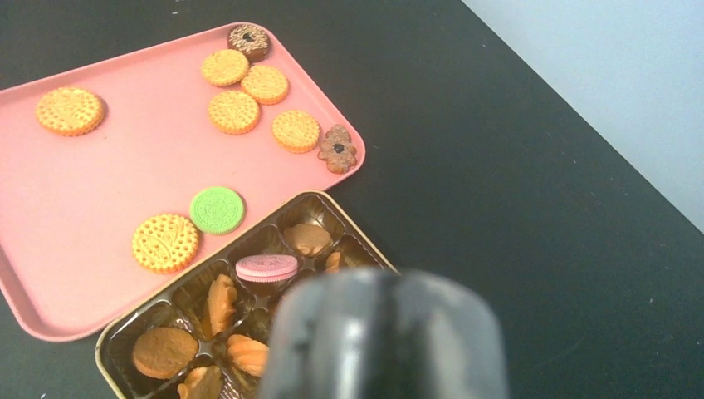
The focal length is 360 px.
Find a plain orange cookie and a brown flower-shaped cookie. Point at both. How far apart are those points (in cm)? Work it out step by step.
Plain orange cookie: pixel (294, 126), depth: about 35.4 cm
Brown flower-shaped cookie: pixel (338, 151), depth: about 36.0 cm
Offset in the image plane: about 4.9 cm
Depth offset = 36.0 - 35.4 = 0.6 cm
Straight-line distance = sqrt(offset in the image plane^2 + depth offset^2) = sqrt(4.9^2 + 0.6^2) = 4.9 cm
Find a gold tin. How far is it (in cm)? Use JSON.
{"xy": [174, 309], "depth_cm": 23.3}
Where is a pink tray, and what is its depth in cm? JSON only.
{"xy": [89, 183], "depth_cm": 29.0}
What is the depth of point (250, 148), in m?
0.343
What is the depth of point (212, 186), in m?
0.316
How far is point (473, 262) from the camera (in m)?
0.359
